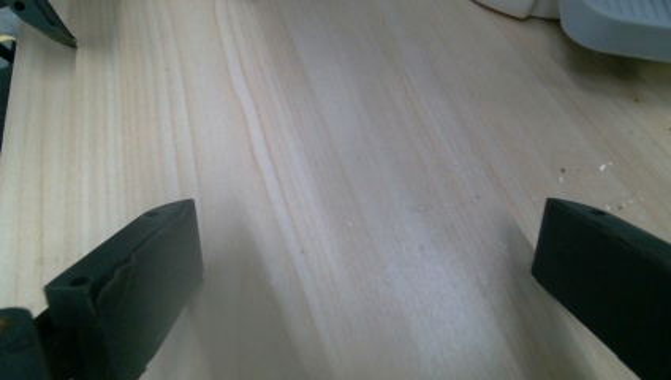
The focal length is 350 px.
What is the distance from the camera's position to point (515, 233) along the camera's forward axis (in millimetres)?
101

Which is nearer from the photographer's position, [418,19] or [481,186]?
[481,186]

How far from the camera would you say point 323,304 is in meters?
0.093

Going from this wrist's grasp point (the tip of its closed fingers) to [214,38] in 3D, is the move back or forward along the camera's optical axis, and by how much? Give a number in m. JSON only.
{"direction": "forward", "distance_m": 0.032}

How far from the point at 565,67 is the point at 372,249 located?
106mm

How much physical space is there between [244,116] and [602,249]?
0.358 ft

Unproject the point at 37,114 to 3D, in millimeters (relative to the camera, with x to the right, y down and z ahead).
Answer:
(-110, -28, 126)

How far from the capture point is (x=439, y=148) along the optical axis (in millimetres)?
116

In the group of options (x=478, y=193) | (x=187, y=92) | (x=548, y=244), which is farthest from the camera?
(x=187, y=92)

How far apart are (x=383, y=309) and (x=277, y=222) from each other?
40 millimetres

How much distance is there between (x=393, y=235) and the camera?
10.2cm

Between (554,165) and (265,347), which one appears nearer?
(265,347)

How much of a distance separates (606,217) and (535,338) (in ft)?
0.123

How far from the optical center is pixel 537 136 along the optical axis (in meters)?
0.117

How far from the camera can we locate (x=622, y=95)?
0.408ft

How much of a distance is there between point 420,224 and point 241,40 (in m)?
0.105

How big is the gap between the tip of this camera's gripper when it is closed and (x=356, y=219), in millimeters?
9

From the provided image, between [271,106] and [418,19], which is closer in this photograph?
[271,106]

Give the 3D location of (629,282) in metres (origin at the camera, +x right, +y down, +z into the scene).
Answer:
(0.053, 0.017, 0.061)

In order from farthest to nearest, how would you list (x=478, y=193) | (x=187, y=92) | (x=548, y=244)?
(x=187, y=92)
(x=478, y=193)
(x=548, y=244)

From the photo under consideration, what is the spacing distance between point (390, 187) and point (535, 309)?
0.170ft

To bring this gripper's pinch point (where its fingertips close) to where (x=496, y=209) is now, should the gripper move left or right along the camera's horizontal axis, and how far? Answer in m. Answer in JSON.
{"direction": "right", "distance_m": 0.040}

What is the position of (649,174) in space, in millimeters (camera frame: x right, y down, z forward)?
(101, -5, 109)

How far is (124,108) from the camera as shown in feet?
0.418

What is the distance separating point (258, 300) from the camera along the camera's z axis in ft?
0.307

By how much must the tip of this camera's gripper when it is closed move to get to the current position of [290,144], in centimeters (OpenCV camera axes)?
(-2.4, -2.2, 0.5)

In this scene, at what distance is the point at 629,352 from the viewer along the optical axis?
0.063 meters
